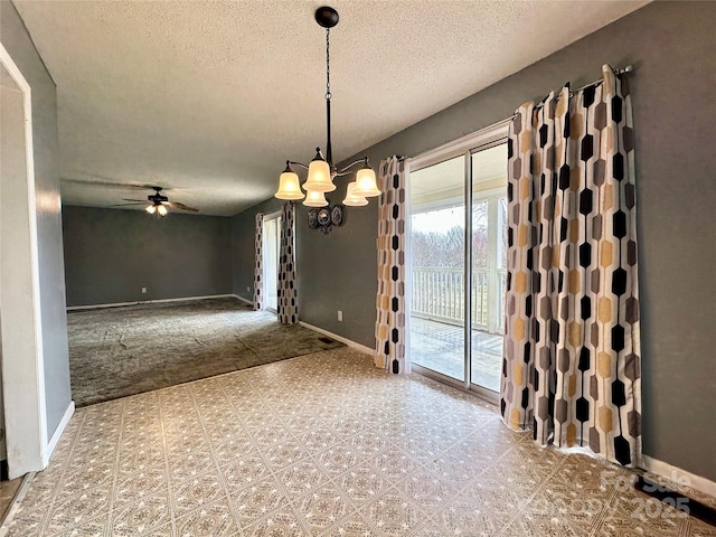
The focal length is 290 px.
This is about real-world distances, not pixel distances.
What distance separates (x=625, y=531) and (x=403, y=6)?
2566mm

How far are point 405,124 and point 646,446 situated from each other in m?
2.86

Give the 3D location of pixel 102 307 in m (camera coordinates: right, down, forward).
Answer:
(-6.02, 0.91, 6.91)

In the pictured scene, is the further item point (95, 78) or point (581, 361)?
point (95, 78)

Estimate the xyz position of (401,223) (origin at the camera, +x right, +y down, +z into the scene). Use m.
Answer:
(0.42, -0.44, 2.84)

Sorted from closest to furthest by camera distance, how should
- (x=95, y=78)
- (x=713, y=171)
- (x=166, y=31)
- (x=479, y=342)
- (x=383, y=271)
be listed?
1. (x=713, y=171)
2. (x=166, y=31)
3. (x=95, y=78)
4. (x=383, y=271)
5. (x=479, y=342)

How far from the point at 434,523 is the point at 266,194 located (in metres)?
5.57

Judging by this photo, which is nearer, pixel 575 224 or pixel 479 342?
pixel 575 224

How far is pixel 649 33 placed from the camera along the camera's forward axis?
147cm

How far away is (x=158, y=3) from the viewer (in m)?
1.44

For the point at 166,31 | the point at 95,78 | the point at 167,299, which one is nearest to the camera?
the point at 166,31

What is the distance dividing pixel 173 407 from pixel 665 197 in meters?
3.37

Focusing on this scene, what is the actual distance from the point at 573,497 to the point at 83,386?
12.0 ft

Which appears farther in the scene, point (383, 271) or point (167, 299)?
point (167, 299)

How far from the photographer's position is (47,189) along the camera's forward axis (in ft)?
6.01

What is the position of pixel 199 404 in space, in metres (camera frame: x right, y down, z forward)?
(-1.24, 1.07, 2.31)

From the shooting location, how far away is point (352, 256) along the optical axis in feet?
12.2

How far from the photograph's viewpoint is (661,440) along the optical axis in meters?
1.50

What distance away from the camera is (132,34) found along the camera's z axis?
5.35 feet

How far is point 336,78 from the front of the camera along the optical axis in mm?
2061

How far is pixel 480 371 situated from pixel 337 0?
3061 mm

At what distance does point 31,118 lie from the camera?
1.59 metres

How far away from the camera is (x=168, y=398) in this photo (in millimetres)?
2402
